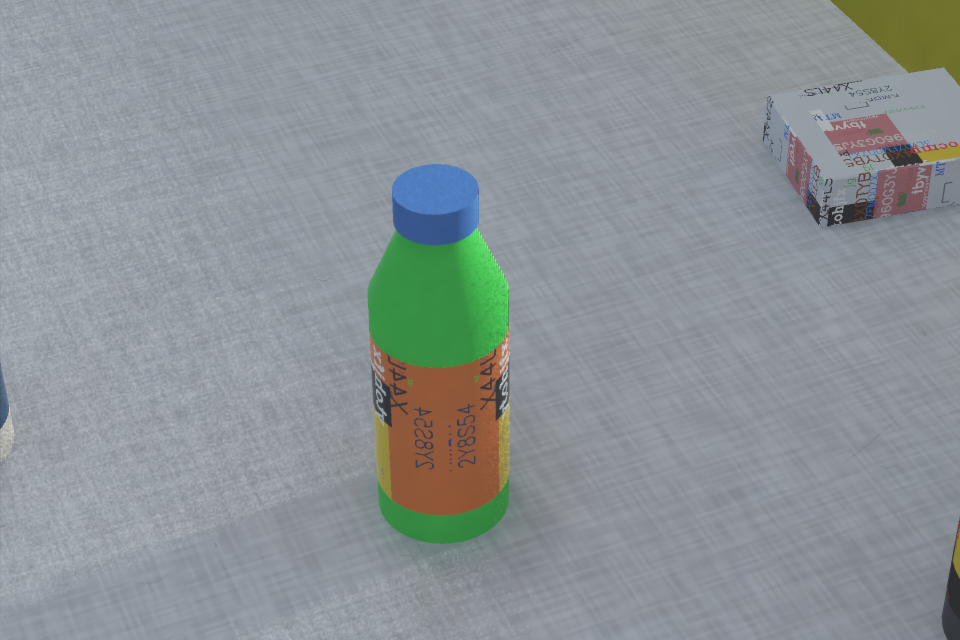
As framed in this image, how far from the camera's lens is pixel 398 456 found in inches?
30.95

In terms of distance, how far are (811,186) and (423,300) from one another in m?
0.283

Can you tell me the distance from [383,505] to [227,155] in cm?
25.8

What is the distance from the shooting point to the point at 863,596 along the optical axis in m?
0.784

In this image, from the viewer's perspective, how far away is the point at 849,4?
157.8 centimetres

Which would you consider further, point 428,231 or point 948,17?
point 948,17

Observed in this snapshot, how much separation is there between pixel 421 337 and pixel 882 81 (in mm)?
354

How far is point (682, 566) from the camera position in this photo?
79.7 centimetres

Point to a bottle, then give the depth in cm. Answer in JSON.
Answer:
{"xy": [440, 363], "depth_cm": 75.1}

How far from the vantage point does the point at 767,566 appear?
2.613 ft

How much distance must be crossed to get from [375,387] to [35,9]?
0.430 meters

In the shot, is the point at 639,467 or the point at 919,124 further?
the point at 919,124

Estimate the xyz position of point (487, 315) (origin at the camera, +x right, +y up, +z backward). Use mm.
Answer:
(3, 2, -748)

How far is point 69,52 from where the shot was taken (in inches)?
42.58

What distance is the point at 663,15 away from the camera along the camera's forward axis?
1.104m

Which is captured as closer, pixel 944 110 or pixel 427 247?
pixel 427 247

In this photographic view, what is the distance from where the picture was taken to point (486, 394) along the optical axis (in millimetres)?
769

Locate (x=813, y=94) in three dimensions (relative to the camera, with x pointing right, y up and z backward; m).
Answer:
(0.156, 0.105, -0.996)
